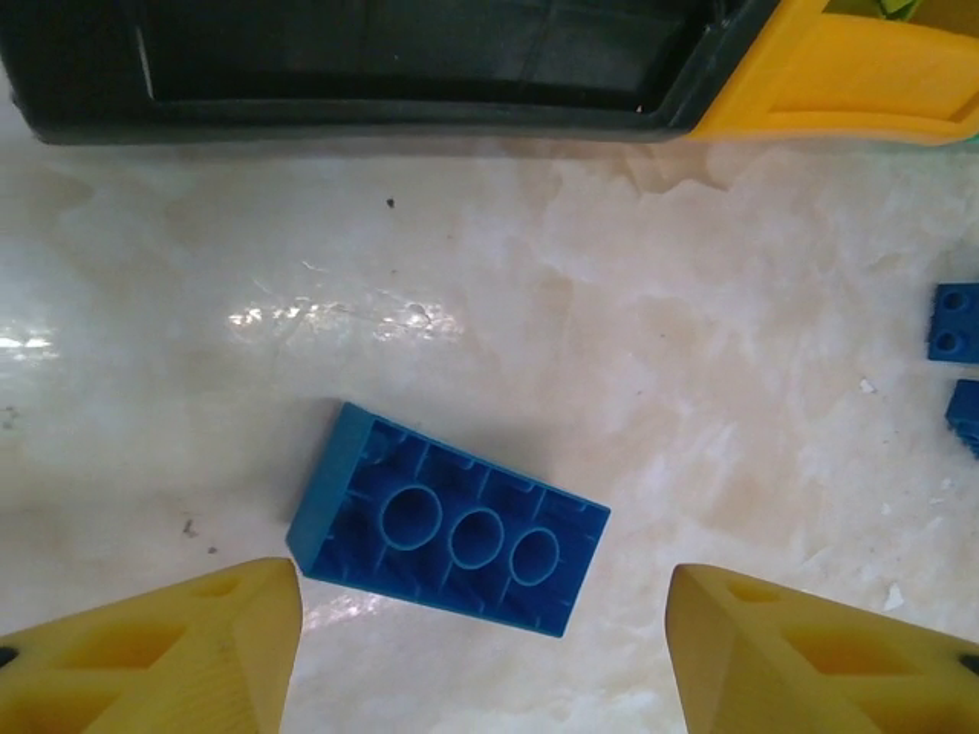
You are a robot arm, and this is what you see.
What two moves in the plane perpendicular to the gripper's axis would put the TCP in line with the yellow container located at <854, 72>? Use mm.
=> 86mm to the right and 74mm up
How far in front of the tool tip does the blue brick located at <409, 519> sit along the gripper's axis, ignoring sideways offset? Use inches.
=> ~1.0in
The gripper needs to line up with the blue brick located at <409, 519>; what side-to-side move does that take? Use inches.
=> 0.6in to the left
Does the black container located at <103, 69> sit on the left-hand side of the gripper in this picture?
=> yes
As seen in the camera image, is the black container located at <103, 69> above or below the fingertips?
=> above
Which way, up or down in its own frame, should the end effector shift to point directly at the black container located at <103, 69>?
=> up
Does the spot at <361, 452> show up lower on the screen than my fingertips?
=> no
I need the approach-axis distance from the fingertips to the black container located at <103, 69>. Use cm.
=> ~1.4cm
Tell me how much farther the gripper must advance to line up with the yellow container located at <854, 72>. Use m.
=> ~0.087m
